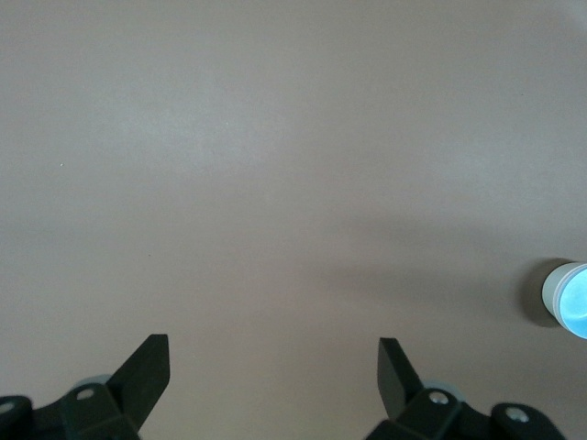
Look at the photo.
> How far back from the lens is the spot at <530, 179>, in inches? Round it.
22 in
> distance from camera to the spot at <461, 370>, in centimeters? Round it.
60 cm
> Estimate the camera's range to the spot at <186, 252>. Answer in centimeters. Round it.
59 cm
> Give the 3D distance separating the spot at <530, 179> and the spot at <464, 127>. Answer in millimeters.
137 mm
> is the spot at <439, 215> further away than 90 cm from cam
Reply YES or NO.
NO
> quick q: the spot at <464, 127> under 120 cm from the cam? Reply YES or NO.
YES
